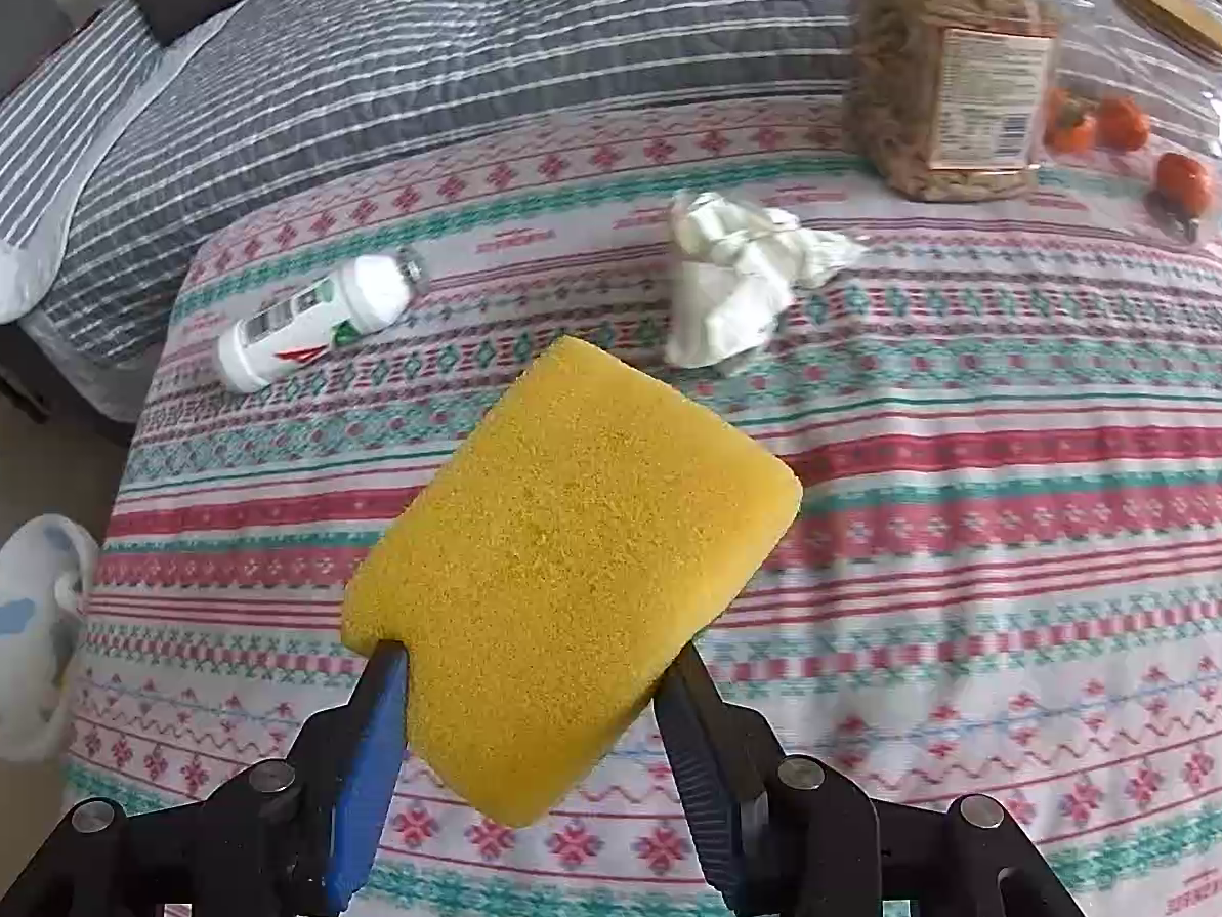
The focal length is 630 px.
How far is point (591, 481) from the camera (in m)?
0.113
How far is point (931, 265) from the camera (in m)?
0.219
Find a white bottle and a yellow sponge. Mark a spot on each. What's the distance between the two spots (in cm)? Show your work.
White bottle: at (365, 294), depth: about 27.3 cm
Yellow sponge: at (603, 516), depth: about 11.0 cm
Difference in the image plane: about 13.2 cm
Depth difference = 27.3 - 11.0 = 16.3 cm
Distance = sqrt(difference in the image plane^2 + depth difference^2) = sqrt(13.2^2 + 16.3^2) = 21.0 cm
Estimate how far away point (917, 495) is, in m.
0.187
